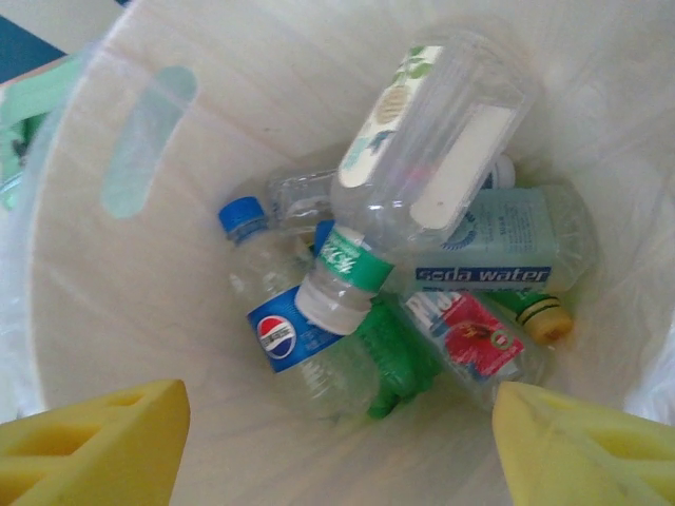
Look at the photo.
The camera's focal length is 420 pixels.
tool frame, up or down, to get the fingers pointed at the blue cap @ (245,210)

down

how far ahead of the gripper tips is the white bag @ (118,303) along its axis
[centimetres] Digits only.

11.3

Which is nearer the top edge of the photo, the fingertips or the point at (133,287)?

the point at (133,287)

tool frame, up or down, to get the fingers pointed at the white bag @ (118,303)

down

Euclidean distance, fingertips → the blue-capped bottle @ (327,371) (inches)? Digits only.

6.1

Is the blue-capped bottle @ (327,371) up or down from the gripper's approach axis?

down

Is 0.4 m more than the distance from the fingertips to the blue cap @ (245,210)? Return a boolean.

true

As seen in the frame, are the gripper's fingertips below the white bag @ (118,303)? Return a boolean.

true

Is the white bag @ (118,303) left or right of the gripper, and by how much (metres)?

0.117 to the left

